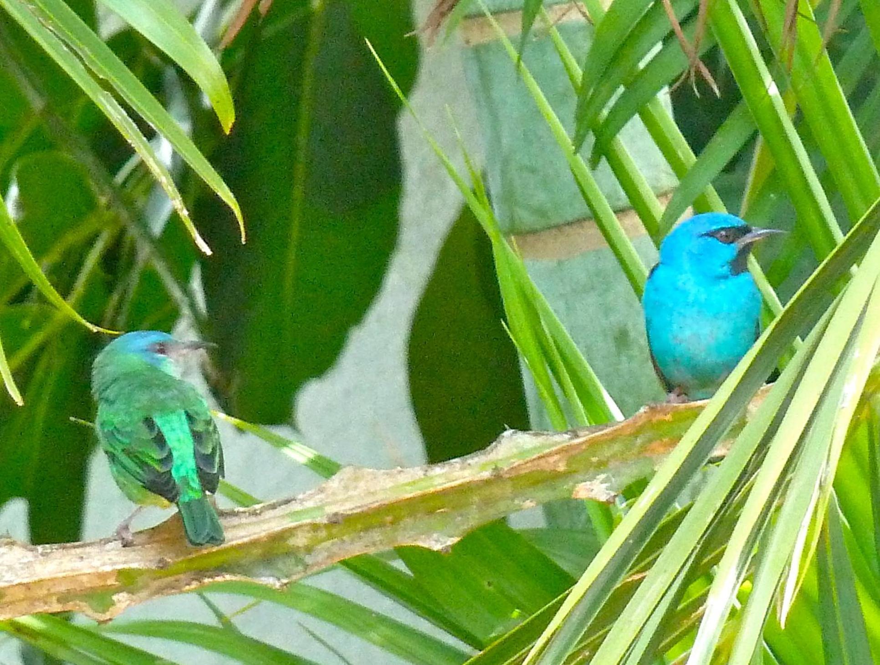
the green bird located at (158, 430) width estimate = 4.8cm
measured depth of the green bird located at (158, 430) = 67.3cm
